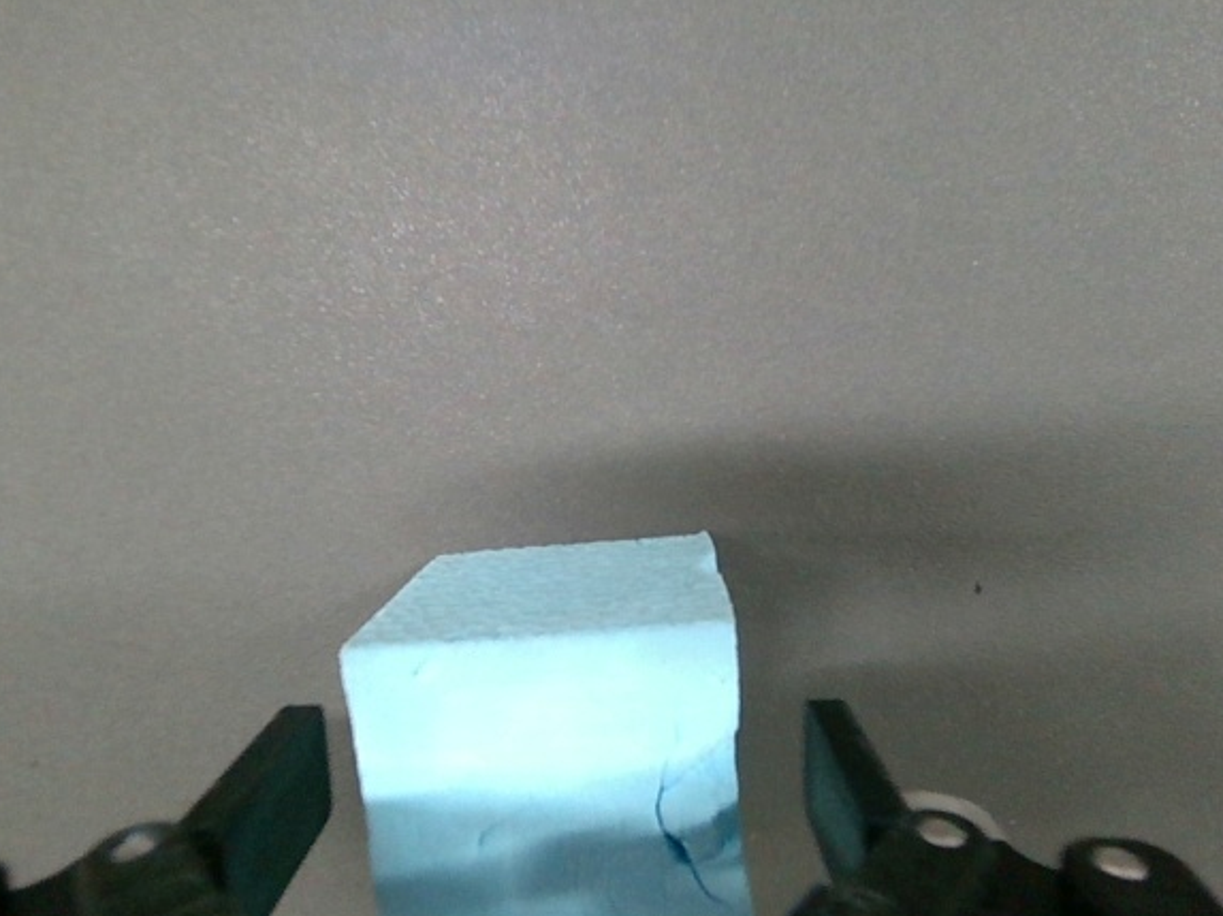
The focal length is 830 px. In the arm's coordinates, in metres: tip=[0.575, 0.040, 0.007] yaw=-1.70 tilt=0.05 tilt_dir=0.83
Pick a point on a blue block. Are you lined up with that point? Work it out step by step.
Blue block: at (551, 759)
Where the gripper would land: (569, 757)
Error right in the image ≈ 0.002 m
Error up in the image ≈ 0.020 m
Image right, in the arm's axes = (cos(yaw), sin(yaw)) = (cos(-1.70), sin(-1.70)) = (-0.129, -0.992)
Image up, in the arm's axes = (-sin(yaw), cos(yaw)) = (0.992, -0.129)
Move = error right × image right + error up × image up = 0.002 × (-0.129, -0.992) + 0.020 × (0.992, -0.129) = (0.020, -0.005) m
New position = tip + move = (0.575, 0.040) + (0.020, -0.005) = (0.595, 0.035) m
Length of the move = √(0.020² + (-0.005)²) = 0.021 m
Lined up (within 0.02 m)? 0.021 ≥ 0.02, so no
